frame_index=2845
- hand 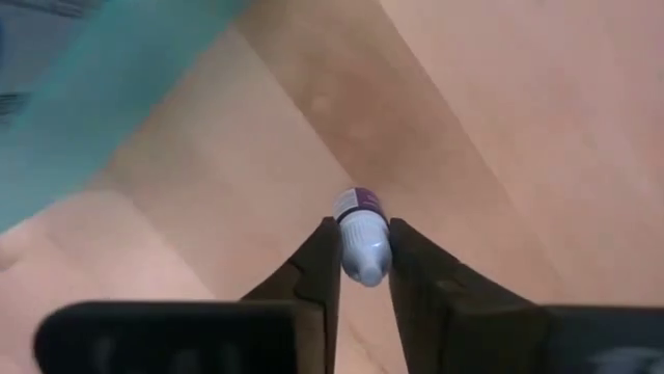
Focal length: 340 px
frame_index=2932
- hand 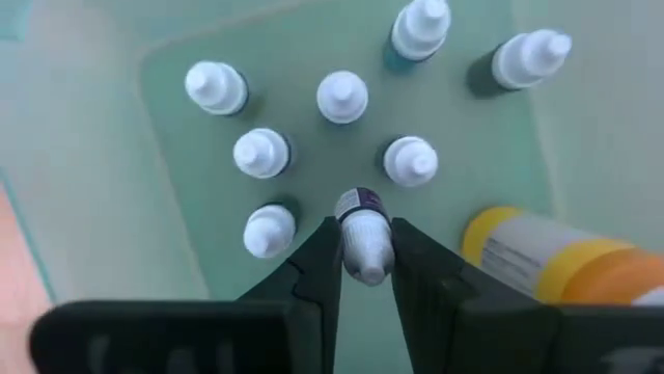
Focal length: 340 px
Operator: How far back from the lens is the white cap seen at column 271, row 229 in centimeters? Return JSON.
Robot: {"estimate_cm": 12.8}
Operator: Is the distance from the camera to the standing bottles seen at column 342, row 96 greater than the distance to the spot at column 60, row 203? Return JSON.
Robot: {"estimate": false}
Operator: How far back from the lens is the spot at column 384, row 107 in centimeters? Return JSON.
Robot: {"estimate_cm": 16.4}
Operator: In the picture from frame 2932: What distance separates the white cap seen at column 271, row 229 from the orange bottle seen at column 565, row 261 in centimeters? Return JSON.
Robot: {"estimate_cm": 10.5}
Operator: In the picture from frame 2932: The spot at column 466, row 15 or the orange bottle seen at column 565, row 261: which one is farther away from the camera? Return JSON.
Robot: {"estimate": "spot at column 466, row 15"}
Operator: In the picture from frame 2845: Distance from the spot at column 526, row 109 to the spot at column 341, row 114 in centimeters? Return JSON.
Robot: {"estimate_cm": 7.5}
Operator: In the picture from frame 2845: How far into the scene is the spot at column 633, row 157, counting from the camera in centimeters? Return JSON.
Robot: {"estimate_cm": 13.7}
